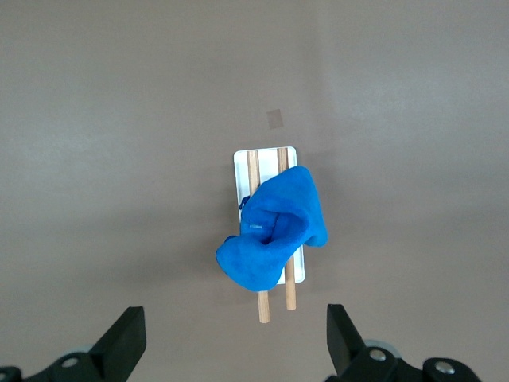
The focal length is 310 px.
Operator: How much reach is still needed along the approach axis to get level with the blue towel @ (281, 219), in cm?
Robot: approximately 21.2 cm
